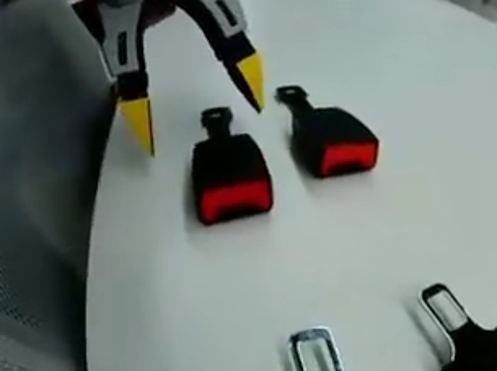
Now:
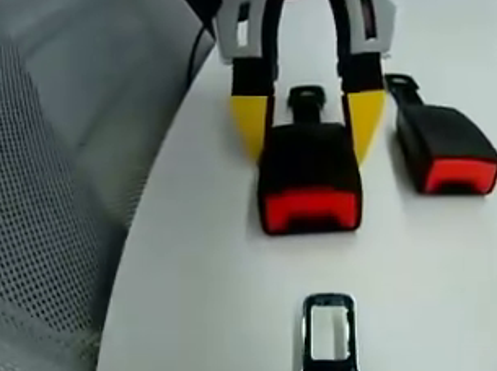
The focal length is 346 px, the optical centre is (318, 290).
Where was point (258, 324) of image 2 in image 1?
[212, 292]
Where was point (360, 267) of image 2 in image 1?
[280, 241]
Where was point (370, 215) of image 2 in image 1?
[280, 199]
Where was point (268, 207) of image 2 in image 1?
[202, 205]
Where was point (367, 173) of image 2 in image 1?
[273, 168]
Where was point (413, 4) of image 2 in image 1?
[297, 15]
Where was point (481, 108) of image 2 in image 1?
[361, 102]
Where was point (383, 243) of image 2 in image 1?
[294, 218]
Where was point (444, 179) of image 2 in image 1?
[335, 163]
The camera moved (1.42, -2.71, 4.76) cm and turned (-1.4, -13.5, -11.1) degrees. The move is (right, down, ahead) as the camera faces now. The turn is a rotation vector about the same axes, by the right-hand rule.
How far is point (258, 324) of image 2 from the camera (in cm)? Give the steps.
Match in image 1: (212, 292)
Lens distortion: small
With the camera's turn undone = (212, 292) rotated by (1.4, 13.5, 11.1) degrees = (298, 272)
Shift in y = 272 - 324 = -52 px
Pixels from centre = 272 - 290 = -18 px
Depth = (focal length * move down - pixels from centre * move ahead) / shift = (346 * (-2.71) - (-18) * 4.76) / (-52) = (-937.66 - (-85.68)) / (-52) = -851.98 / (-52) = 16.4 cm
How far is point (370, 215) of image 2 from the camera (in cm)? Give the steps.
Match in image 1: (280, 199)
Lens distortion: small
With the camera's turn undone = (280, 199) rotated by (1.4, 13.5, 11.1) degrees = (381, 191)
Shift in y = 191 - 215 = -24 px
Pixels from centre = 191 - 290 = -99 px
Depth = (focal length * move down - pixels from centre * move ahead) / shift = (346 * (-2.71) - (-99) * 4.76) / (-24) = (-937.66 - (-471.24)) / (-24) = -466.42 / (-24) = 19.4 cm
